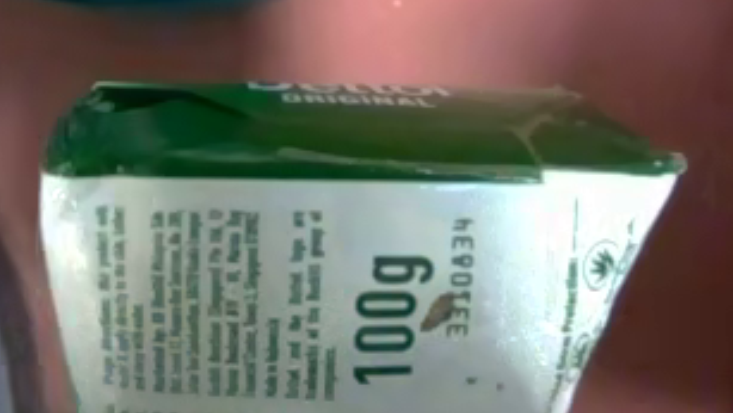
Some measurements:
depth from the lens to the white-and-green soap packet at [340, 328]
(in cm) It's 6.7cm away.
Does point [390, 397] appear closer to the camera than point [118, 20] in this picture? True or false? true
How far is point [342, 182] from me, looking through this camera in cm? About 6.2cm.
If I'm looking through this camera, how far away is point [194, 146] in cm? Looks like 6.1cm.
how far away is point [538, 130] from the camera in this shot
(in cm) Estimated at 6.9cm.
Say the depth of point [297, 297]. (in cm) Looks like 6.5cm.
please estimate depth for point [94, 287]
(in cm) Around 6.3cm.
